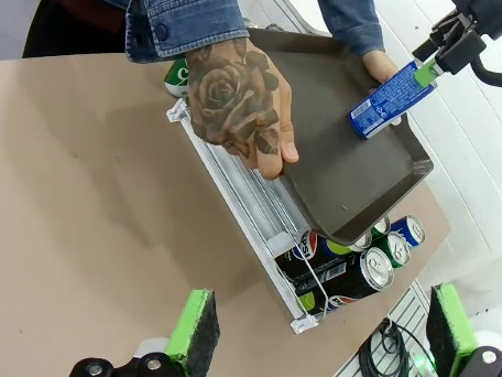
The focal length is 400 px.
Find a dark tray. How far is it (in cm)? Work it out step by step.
Position in the image: (348, 179)
Edges: (275, 32), (383, 215)
Apparent span = √((383 - 275)² + (215 - 32)²) = 212 px
Actual span ≈ 30.1 cm
Distance = focal length · actual span / apparent span = 400 · 30.1 / 212 = 56.8 cm
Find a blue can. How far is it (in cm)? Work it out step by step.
Position in the image: (402, 90)
Edges: (379, 87), (401, 114)
Apparent span = √((401 - 379)² + (114 - 87)²) = 35 px
Actual span ≈ 5.1 cm
Distance = focal length · actual span / apparent span = 400 · 5.1 / 35 = 58.3 cm
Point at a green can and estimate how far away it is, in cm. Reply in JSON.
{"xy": [392, 244], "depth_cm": 52.7}
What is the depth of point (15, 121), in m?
0.425
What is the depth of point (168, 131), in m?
0.576
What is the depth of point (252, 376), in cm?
45.7
